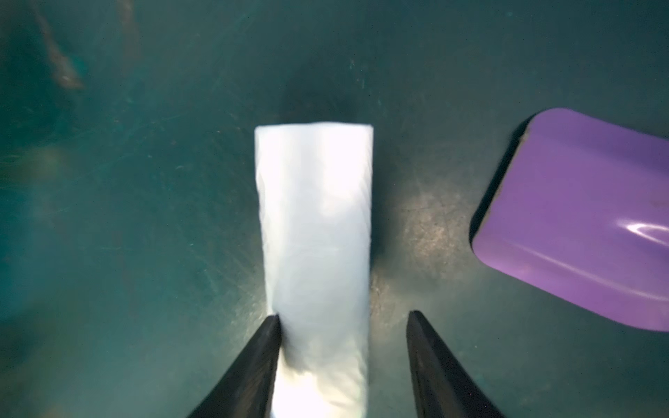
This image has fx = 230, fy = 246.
The scene depth at the point at (329, 99) is 109 millimetres.
Looking through the camera, the point at (444, 21) is about 98 millimetres away.
The point at (337, 309) appears at a camera distance of 86 millimetres.
In camera coordinates, the point at (99, 47) has a depth of 115 millimetres.
